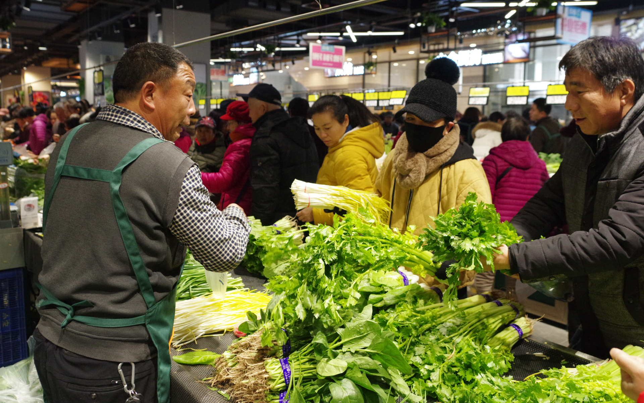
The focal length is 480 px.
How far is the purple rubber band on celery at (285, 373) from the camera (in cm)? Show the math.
Endpoints: (282, 358), (288, 385)
Physical span ≈ 9.6 cm
Span in pixels = √((288 - 282)² + (385 - 358)²) = 28 px
Distance = focal length · physical span / span in pixels = 480 · 9.6 / 28 = 164.6 cm
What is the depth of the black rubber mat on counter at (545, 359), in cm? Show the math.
Endpoints: (506, 374), (586, 355)
Physical span ≈ 33.9 cm
Span in pixels = √((586 - 506)² + (374 - 355)²) = 82 px
Distance = focal length · physical span / span in pixels = 480 · 33.9 / 82 = 198.4 cm
